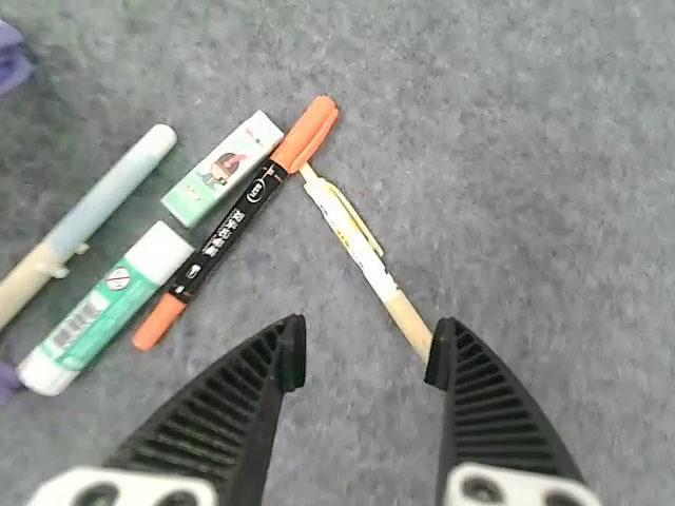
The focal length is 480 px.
Q: distance from camera to pixel [505, 44]?
A: 9.9 inches or so.
Q: So how far away from us is the yellow-white pen @ [353, 242] in this picture?
A: Approximately 8.9 inches.
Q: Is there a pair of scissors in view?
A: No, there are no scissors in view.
Q: If I'm looking through this camera, how far away is the orange marker @ [237, 233]?
A: 8.6 inches, roughly.
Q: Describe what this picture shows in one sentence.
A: A black two-fingered gripper is above a grey surface with several pens and markers, a green and white tube, and a small green and white block on it.
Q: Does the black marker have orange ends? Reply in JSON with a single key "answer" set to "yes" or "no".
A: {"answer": "yes"}
Q: Pixel [576, 278] is it farther from camera than pixel [64, 70]? Answer yes or no.
A: Yes
